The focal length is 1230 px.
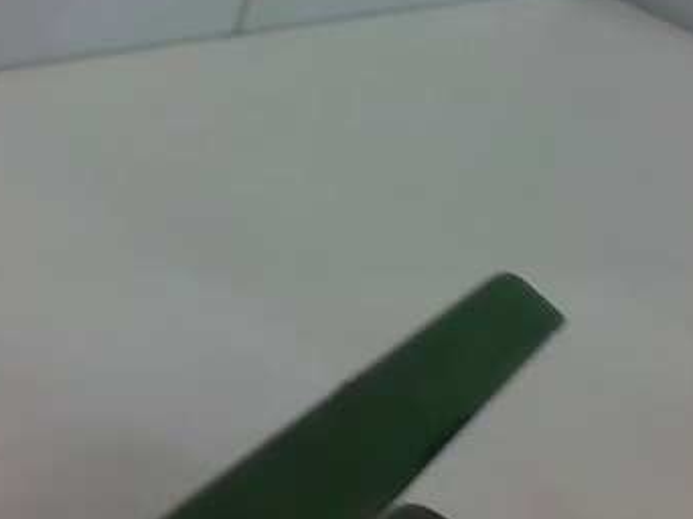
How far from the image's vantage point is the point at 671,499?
347 millimetres

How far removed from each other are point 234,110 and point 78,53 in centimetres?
6.4

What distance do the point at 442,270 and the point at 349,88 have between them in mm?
145

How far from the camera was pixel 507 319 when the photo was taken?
242mm

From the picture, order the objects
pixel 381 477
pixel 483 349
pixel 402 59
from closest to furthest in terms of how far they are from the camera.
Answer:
pixel 381 477, pixel 483 349, pixel 402 59

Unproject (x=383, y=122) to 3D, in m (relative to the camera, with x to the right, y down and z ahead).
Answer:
(0.016, -0.058, 0.517)

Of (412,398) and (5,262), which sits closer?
(412,398)

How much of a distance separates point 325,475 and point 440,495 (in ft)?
0.439

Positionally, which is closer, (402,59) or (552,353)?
(552,353)

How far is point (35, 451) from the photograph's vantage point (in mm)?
280

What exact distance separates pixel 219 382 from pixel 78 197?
0.307 feet

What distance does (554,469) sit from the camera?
1.118 feet

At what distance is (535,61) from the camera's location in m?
0.659

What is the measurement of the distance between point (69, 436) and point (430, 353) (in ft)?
0.348

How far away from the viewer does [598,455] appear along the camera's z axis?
35.4 centimetres

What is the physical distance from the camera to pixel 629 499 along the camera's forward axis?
34.0 cm

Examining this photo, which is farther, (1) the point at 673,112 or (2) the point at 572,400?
(1) the point at 673,112

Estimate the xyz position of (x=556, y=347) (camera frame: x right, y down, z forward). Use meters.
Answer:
(0.067, 0.028, 0.400)

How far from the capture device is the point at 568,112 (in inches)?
23.90

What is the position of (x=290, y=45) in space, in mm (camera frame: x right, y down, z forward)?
(-25, -98, 560)

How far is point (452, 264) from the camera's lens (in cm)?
42.6

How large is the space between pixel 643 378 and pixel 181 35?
0.237 m

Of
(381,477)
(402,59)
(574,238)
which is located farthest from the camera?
(402,59)
